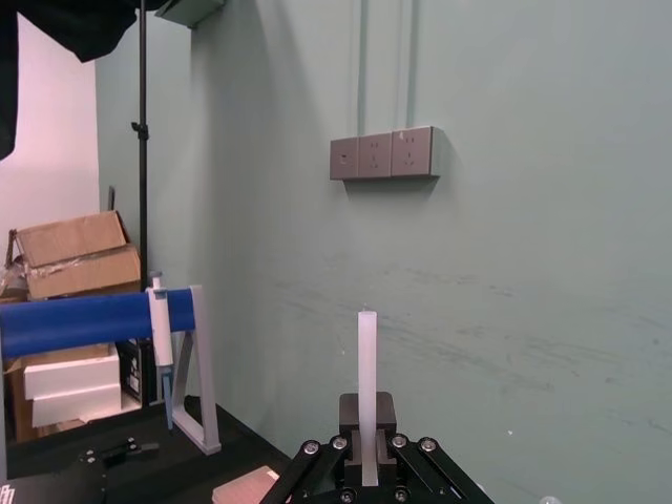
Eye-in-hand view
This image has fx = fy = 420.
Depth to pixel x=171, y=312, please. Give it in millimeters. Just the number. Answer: 672
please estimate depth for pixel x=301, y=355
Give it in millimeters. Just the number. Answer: 1082
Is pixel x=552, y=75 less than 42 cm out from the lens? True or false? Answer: false
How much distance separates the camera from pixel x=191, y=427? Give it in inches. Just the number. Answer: 29.0
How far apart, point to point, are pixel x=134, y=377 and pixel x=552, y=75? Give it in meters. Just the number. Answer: 1.710
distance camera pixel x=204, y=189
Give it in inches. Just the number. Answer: 55.6
